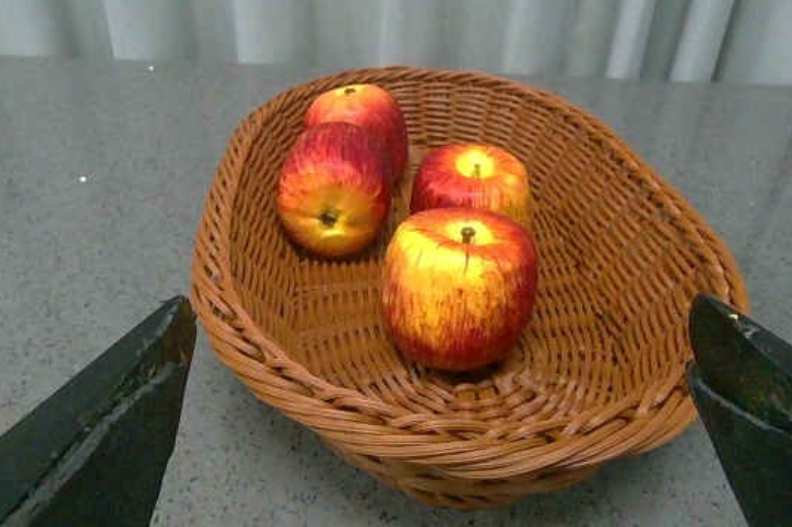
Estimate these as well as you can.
<question>I need the offset from my fingertips to the basket near 588,393 along my own left/right, up/down and forward/back axes. I need it in millimeters.</question>
<answer>84 to the right, 142 down, 101 forward</answer>
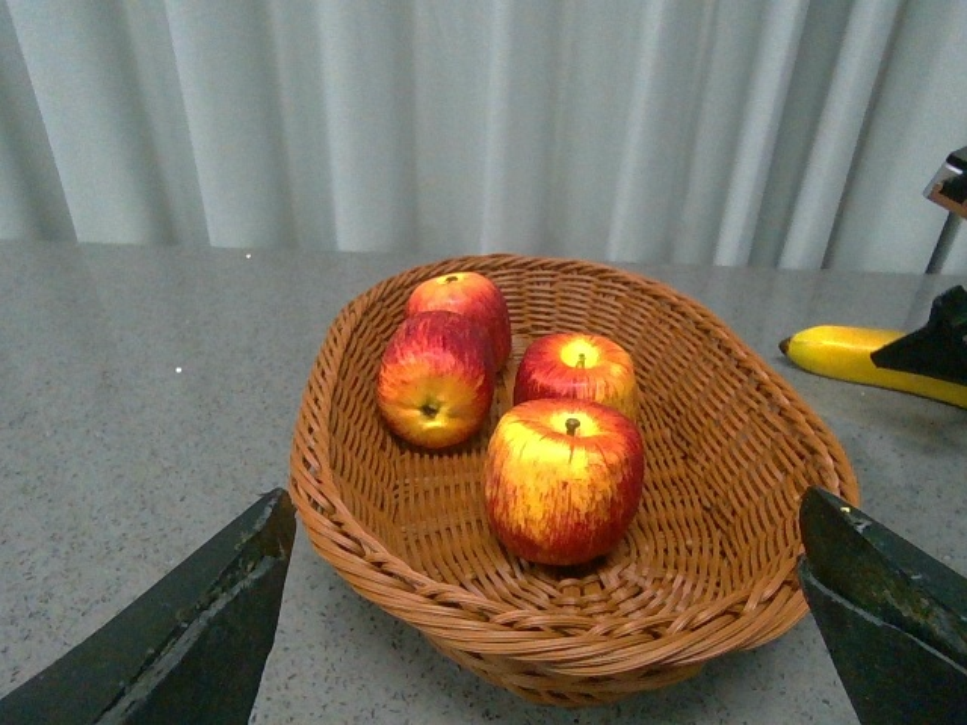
<question>I need the offset from my fingertips to the basket near 700,585 along my own left/right, up/down and forward/back axes. I need it in millimeters.</question>
<answer>86 to the right, 142 down, 102 forward</answer>
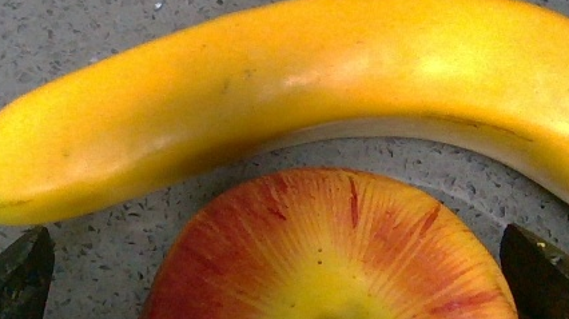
<question>I need the offset from my fingertips to the banana near 488,74 along my own left/right, up/down and forward/back axes. I need it in millimeters.</question>
<answer>49 to the right, 21 up, 27 forward</answer>
